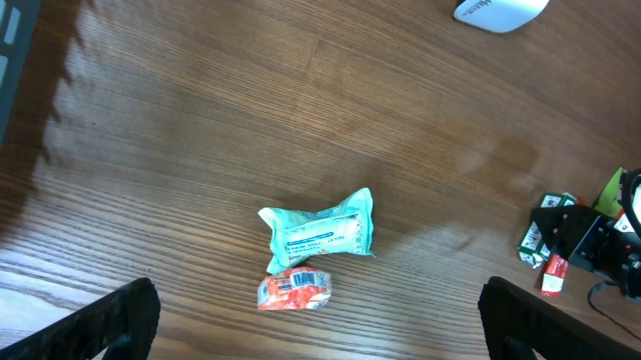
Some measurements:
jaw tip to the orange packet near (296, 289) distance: 9.8 in
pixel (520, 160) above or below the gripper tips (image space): above
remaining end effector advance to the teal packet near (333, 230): 8.2 in
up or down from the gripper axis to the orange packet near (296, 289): down
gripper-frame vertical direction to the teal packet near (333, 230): down
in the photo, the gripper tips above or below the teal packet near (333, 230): below
